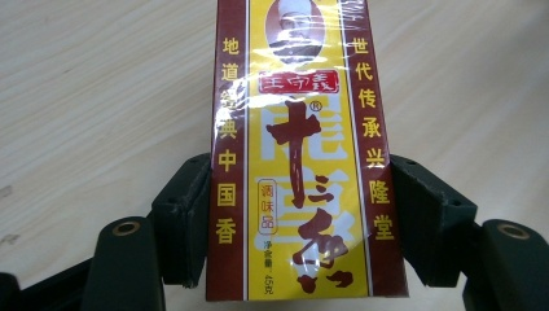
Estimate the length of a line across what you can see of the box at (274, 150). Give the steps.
Actual span ≈ 5.3 cm
Endpoints: (212, 150), (387, 150)
Apparent span = 387 - 212 = 175 px
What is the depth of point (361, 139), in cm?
8.7
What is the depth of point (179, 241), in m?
0.064
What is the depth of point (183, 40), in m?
0.196
